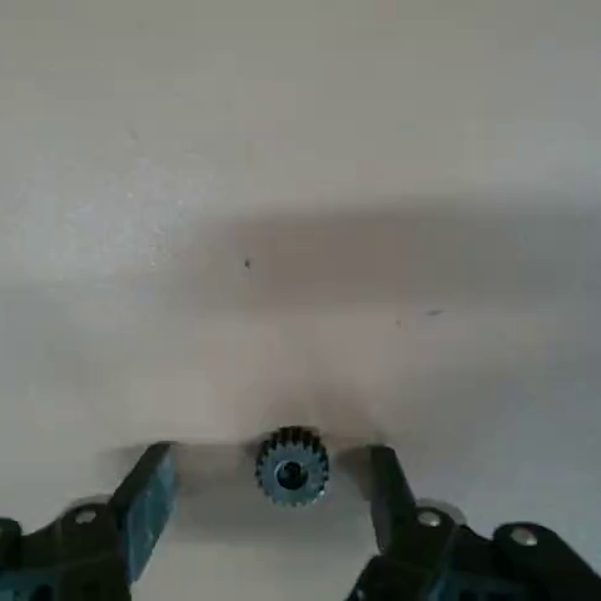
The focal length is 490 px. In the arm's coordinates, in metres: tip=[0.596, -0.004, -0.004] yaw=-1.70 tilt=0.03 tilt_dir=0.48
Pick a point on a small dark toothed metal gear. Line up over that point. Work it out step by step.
Small dark toothed metal gear: at (292, 467)
Spot straight below the gripper: (271, 464)
Offset right in the image ~ 0.007 m
Offset up in the image ~ 0.004 m
Image right, in the arm's axes = (cos(yaw), sin(yaw)) = (cos(-1.70), sin(-1.70)) = (-0.129, -0.992)
Image up, in the arm's axes = (-sin(yaw), cos(yaw)) = (0.992, -0.129)
Move = offset right * image right + offset up * image up = 0.007 * (-0.129, -0.992) + 0.004 * (0.992, -0.129) = (0.003, -0.007) m
New position = tip + move = (0.596, -0.004) + (0.003, -0.007) = (0.599, -0.011) m
Distance to move = sqrt(0.003**2 + (-0.007)**2) = 0.008 m
Lined up before the move (within 0.02 m)? 0.008 < 0.02, so yes
